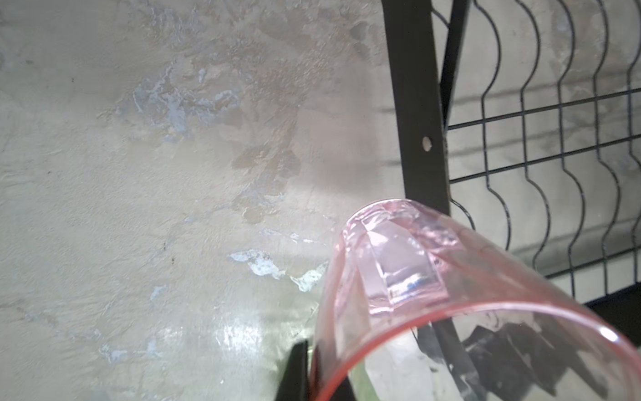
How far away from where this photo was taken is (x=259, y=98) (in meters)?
0.212

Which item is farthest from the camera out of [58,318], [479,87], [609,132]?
[609,132]

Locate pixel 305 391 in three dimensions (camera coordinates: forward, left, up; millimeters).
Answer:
(75, 4, -43)

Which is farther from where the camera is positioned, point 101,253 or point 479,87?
point 479,87

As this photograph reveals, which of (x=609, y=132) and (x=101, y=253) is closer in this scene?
(x=101, y=253)

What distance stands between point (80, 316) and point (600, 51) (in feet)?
1.433

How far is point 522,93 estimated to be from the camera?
0.242 m

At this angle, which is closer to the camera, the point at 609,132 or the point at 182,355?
the point at 182,355

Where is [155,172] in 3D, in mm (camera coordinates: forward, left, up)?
(203, 111, 18)

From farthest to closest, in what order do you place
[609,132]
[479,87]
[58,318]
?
[609,132] → [479,87] → [58,318]

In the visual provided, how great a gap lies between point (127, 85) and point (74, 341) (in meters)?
0.162

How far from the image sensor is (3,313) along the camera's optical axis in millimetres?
193

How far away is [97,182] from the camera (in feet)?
0.644

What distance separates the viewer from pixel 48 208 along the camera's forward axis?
0.192 meters

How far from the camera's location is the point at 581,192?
0.265m

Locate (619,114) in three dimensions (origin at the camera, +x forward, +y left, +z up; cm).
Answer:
(26.3, -25.7, 7.0)

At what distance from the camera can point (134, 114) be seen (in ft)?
0.645

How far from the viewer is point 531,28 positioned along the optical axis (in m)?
0.238

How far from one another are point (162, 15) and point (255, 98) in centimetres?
7.5

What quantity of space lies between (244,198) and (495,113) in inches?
8.08

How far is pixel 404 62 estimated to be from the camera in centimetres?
19.0

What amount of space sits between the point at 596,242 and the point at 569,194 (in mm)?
52

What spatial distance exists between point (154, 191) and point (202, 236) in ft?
0.139
